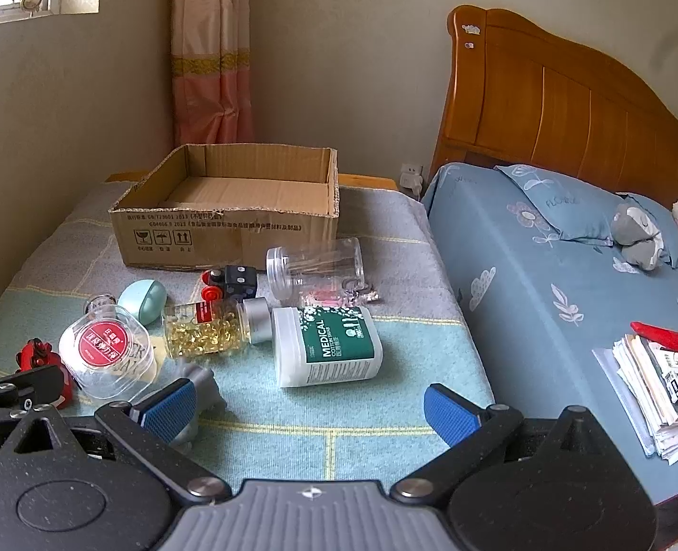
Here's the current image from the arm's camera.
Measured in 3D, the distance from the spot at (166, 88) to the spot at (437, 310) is 99.9 cm.
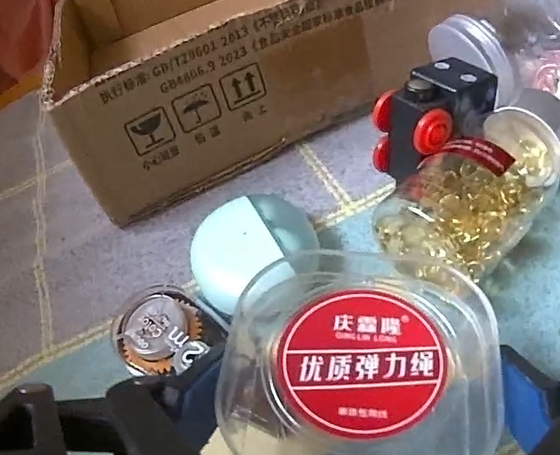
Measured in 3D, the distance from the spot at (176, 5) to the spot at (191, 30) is 4.7 cm.
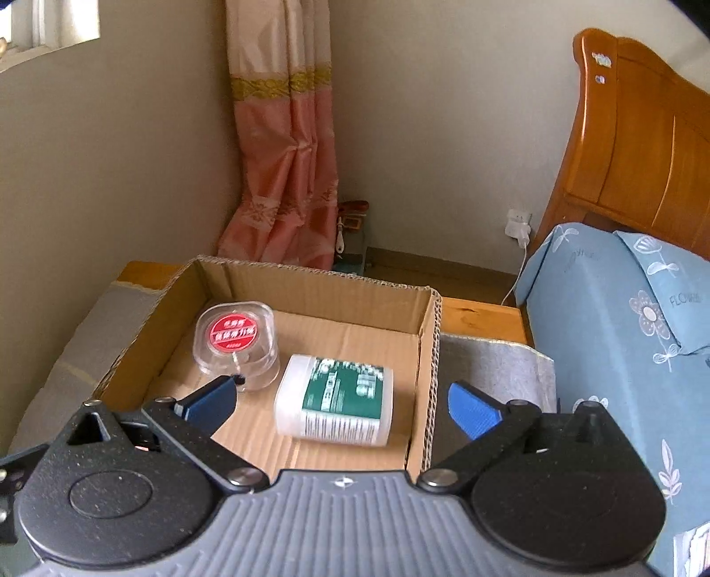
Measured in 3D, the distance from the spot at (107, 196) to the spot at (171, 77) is 26.5 cm.
